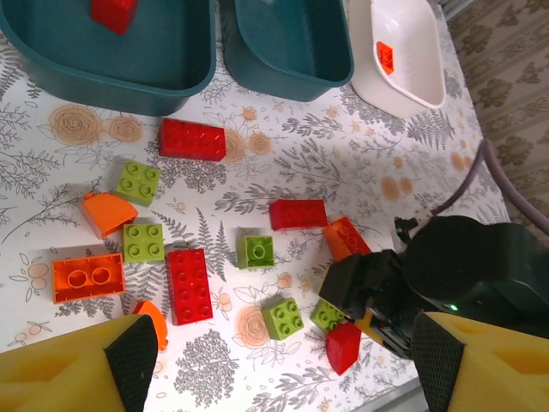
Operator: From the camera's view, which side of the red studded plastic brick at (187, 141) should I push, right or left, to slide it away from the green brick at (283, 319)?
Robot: Right
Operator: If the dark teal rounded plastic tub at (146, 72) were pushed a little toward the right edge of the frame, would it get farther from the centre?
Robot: No
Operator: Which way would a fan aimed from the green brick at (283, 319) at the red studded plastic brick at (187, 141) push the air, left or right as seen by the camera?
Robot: Left
